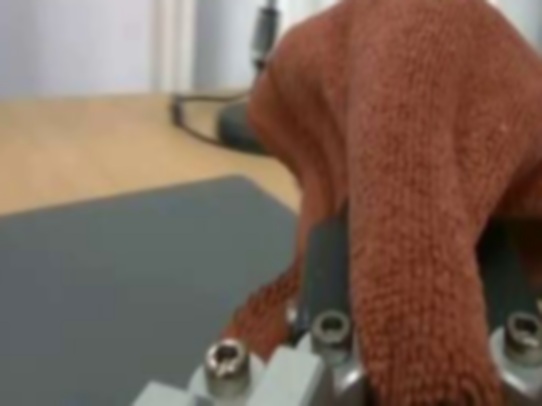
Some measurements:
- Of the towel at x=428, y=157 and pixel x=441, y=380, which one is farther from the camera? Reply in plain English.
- Of the two, pixel x=441, y=380 and the towel at x=428, y=157, the farther is the towel at x=428, y=157.
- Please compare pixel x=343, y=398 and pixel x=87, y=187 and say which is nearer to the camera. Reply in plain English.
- In the comparison between pixel x=343, y=398 and pixel x=87, y=187, the closer to the camera is pixel x=343, y=398.
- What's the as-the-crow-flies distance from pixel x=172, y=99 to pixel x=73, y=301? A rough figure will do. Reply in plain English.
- As the crow flies, pixel x=172, y=99 to pixel x=73, y=301 is 55 cm.
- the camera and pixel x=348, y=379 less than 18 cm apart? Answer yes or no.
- yes
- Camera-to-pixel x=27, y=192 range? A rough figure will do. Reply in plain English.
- The estimated depth of pixel x=27, y=192 from the camera is 58 cm.
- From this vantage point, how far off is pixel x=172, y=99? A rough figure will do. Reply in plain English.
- From where the picture was taken, pixel x=172, y=99 is about 94 cm away.
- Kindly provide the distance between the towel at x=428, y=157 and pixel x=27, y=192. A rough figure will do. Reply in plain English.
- The towel at x=428, y=157 and pixel x=27, y=192 are 55 cm apart.
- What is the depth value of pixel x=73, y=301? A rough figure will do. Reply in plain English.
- In camera coordinates, pixel x=73, y=301 has a depth of 43 cm.
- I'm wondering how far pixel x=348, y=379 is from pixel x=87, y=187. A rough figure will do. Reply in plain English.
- Pixel x=87, y=187 and pixel x=348, y=379 are 56 cm apart.
